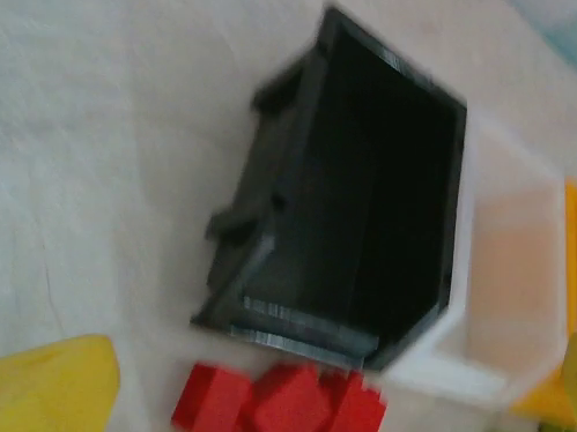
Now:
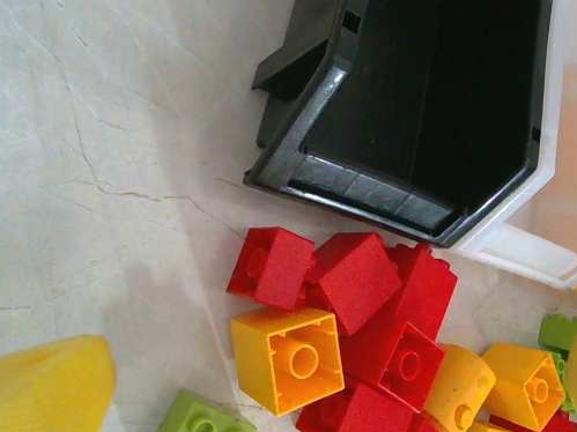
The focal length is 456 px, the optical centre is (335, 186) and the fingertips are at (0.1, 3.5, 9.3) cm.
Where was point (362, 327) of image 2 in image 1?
out of view
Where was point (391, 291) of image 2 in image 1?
[321, 420]
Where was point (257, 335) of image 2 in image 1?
out of view
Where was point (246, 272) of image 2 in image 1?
[188, 406]
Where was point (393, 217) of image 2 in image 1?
[327, 350]
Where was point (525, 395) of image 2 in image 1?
out of view
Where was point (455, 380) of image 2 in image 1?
out of view
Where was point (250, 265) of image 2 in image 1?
[192, 399]
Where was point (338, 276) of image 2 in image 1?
[271, 408]
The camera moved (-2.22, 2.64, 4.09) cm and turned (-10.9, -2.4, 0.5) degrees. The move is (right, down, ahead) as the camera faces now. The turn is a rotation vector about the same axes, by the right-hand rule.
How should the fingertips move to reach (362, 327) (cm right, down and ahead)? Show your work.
In image 1: out of view, so can't triangulate
Estimated depth ≈ 22.3 cm
Right of the camera = (x − centre x) × depth ÷ focal length = (362 − 335) × 22.3 ÷ 456 = 1.3 cm
Down from the camera = (y − centre y) × depth ÷ focal length = (327 − 186) × 22.3 ÷ 456 = 6.9 cm
From the fingertips = (right, down, depth) − fingertips = (1.3, 6.9, 22.3) − (0.1, 3.5, 9.3) = (1.2, 3.4, 13.0) cm
If I closed now, would that point be between the fingertips? no
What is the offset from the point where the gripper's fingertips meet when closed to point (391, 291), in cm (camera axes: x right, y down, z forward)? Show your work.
In image 1: (321, 420)
Lens distortion: small
With the camera's turn undone = (321, 420) rotated by (10.9, 2.4, -0.5) degrees = (342, 319)
Disparity in x = 342 − 391 = -49 px
Pixels from centre = 342 − 335 = 7 px
Depth = (focal length × move right − pixels from centre × move ahead) ÷ disparity = (456 × (-2.22) − 7 × 4.09) ÷ (-49) = (-1012.32 − 28.63) ÷ (-49) = -1040.95 ÷ (-49) = 21.2 cm
Right of the camera = (x − centre x) × depth ÷ focal length = (391 − 335) × 21.2 ÷ 456 = 2.6 cm
Down from the camera = (y − centre y) × depth ÷ focal length = (291 − 186) × 21.2 ÷ 456 = 4.9 cm
From the fingertips = (right, down, depth) − fingertips = (2.6, 4.9, 21.2) − (0.1, 3.5, 9.3) = (2.5, 1.4, 11.9) cm
If I closed now, would that point be between the fingertips? no
